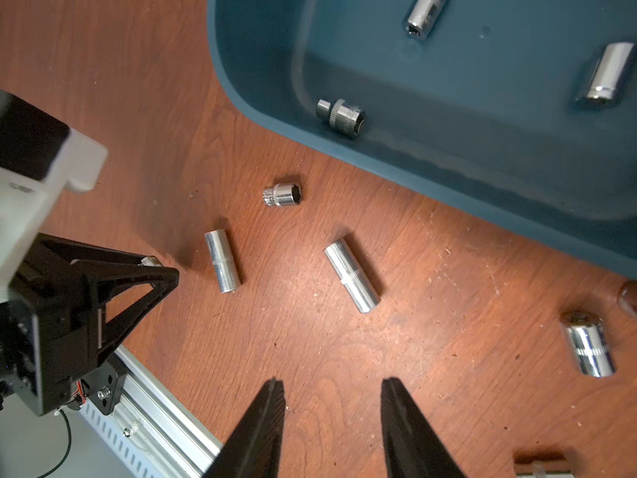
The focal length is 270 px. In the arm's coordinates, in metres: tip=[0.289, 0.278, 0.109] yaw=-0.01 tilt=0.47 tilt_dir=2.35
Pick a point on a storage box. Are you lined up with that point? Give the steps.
Storage box: at (506, 190)
Where the gripper would land: (388, 302)
Offset right in the image ~ 0.063 m
Offset up in the image ~ 0.069 m
Image right, in the arm's axes = (cos(yaw), sin(yaw)) = (cos(-0.01), sin(-0.01)) = (1.000, -0.010)
Image up, in the arm's axes = (-sin(yaw), cos(yaw)) = (0.010, 1.000)
Move = offset right * image right + offset up * image up = 0.063 * (1.000, -0.010) + 0.069 * (0.010, 1.000) = (0.064, 0.068) m
New position = tip + move = (0.289, 0.278) + (0.064, 0.068) = (0.353, 0.346) m
Length of the move = sqrt(0.064**2 + 0.068**2) = 0.093 m
Lined up (within 0.02 m)? 0.093 >= 0.02, so no
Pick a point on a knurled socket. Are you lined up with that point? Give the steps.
Knurled socket: at (341, 114)
Where the gripper would land: (388, 302)
Offset right in the image ~ -0.027 m
Offset up in the image ~ 0.111 m
Image right, in the arm's axes = (cos(yaw), sin(yaw)) = (cos(-0.01), sin(-0.01)) = (1.000, -0.010)
Image up, in the arm's axes = (-sin(yaw), cos(yaw)) = (0.010, 1.000)
Move = offset right * image right + offset up * image up = -0.027 * (1.000, -0.010) + 0.111 * (0.010, 1.000) = (-0.026, 0.111) m
New position = tip + move = (0.289, 0.278) + (-0.026, 0.111) = (0.263, 0.389) m
Length of the move = sqrt((-0.026)**2 + 0.111**2) = 0.114 m
Lined up (within 0.02 m)? 0.114 >= 0.02, so no
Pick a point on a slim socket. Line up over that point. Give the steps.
Slim socket: at (422, 16)
Where the gripper would land: (388, 302)
Offset right in the image ~ 0.015 m
Offset up in the image ~ 0.153 m
Image right, in the arm's axes = (cos(yaw), sin(yaw)) = (cos(-0.01), sin(-0.01)) = (1.000, -0.010)
Image up, in the arm's axes = (-sin(yaw), cos(yaw)) = (0.010, 1.000)
Move = offset right * image right + offset up * image up = 0.015 * (1.000, -0.010) + 0.153 * (0.010, 1.000) = (0.017, 0.153) m
New position = tip + move = (0.289, 0.278) + (0.017, 0.153) = (0.306, 0.431) m
Length of the move = sqrt(0.017**2 + 0.153**2) = 0.154 m
Lined up before moving (within 0.02 m)? 0.154 >= 0.02, so no
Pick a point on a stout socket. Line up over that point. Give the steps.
Stout socket: at (608, 76)
Where the gripper would land: (388, 302)
Offset right in the image ~ 0.095 m
Offset up in the image ~ 0.114 m
Image right, in the arm's axes = (cos(yaw), sin(yaw)) = (cos(-0.01), sin(-0.01)) = (1.000, -0.010)
Image up, in the arm's axes = (-sin(yaw), cos(yaw)) = (0.010, 1.000)
Move = offset right * image right + offset up * image up = 0.095 * (1.000, -0.010) + 0.114 * (0.010, 1.000) = (0.096, 0.113) m
New position = tip + move = (0.289, 0.278) + (0.096, 0.113) = (0.385, 0.391) m
Length of the move = sqrt(0.096**2 + 0.113**2) = 0.148 m
Lined up before moving (within 0.02 m)? 0.148 >= 0.02, so no
